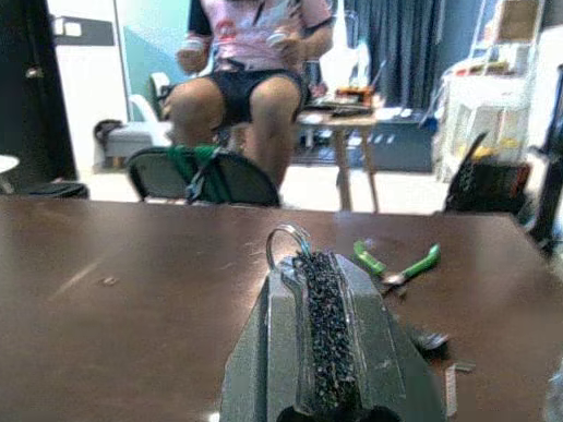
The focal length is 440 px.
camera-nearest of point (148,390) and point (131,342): point (148,390)
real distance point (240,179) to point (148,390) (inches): 29.2
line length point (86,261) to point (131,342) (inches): 7.3
